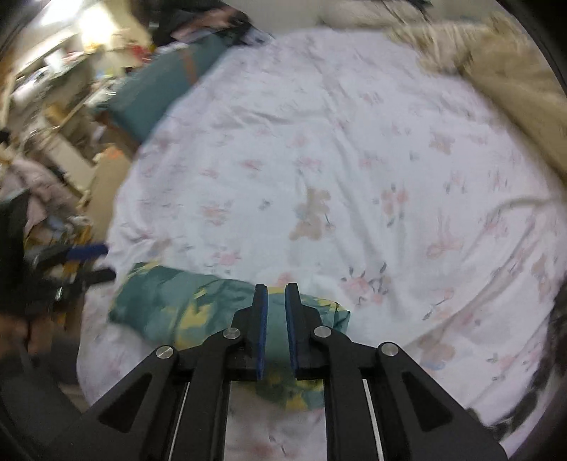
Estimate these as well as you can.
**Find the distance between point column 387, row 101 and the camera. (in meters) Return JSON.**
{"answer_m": 0.340}

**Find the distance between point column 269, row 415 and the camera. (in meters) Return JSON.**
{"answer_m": 0.177}

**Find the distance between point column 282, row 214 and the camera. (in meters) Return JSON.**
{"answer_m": 0.296}

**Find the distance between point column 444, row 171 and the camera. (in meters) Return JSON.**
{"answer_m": 0.238}

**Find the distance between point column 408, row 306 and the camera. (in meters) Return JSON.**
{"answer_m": 0.189}

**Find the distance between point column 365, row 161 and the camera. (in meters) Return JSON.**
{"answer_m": 0.291}

